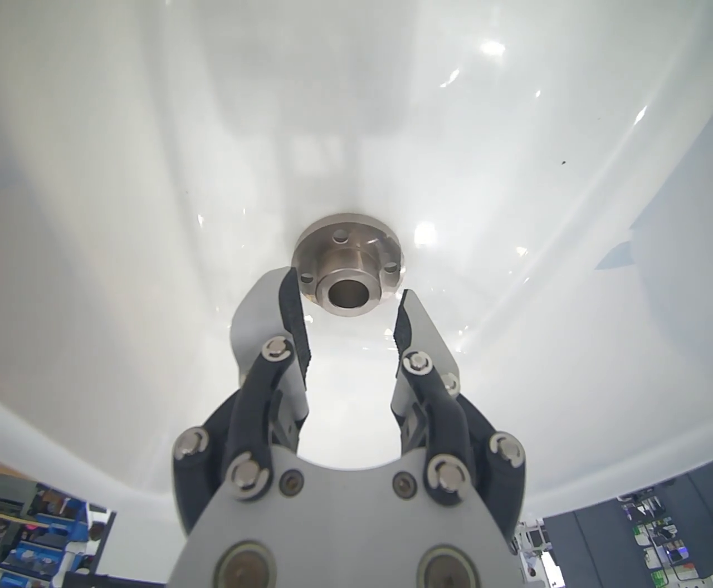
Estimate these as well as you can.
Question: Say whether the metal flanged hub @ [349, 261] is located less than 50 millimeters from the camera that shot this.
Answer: no

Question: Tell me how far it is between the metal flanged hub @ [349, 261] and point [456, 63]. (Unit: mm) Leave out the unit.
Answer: 80

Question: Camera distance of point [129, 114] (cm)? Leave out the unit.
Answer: 9.2

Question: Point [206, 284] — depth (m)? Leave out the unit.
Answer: 0.149

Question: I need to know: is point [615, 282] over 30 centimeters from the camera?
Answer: no

